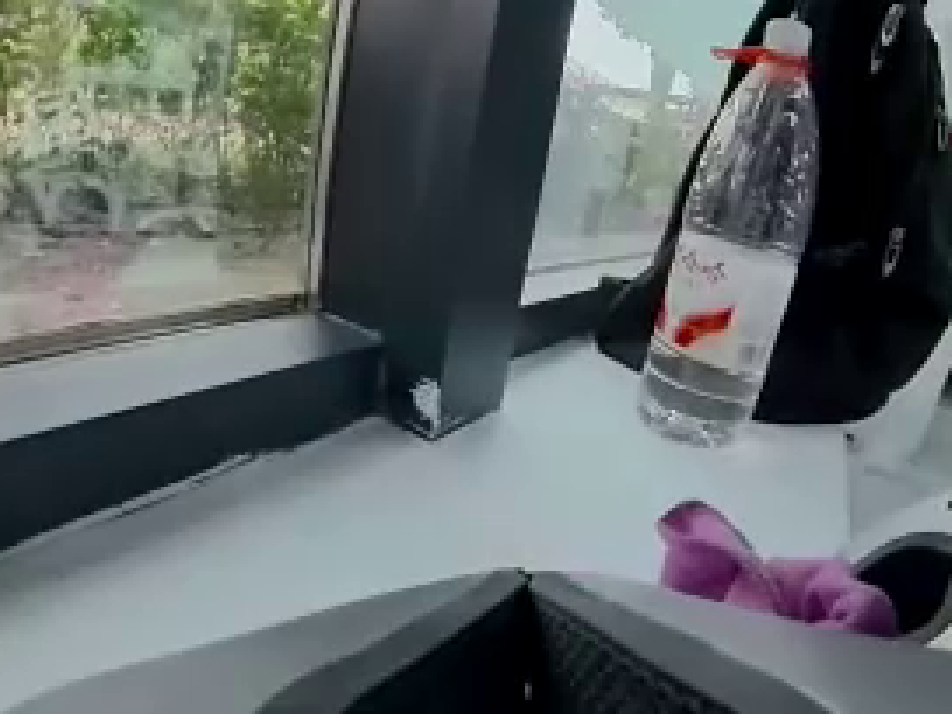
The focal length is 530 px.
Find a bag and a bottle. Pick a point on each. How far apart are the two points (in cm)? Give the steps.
Bag: pixel (897, 148), depth ≈ 36.0 cm
Bottle: pixel (733, 267), depth ≈ 34.2 cm
Difference in the image plane ≈ 18.8 cm
Depth difference = 36.0 − 34.2 = 1.8 cm
Total distance = √(difference in the image plane² + depth difference²) = √(18.8² + 1.8²) = 18.9 cm
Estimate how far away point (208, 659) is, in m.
0.06
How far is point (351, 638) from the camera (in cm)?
7.4
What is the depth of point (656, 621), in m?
0.08
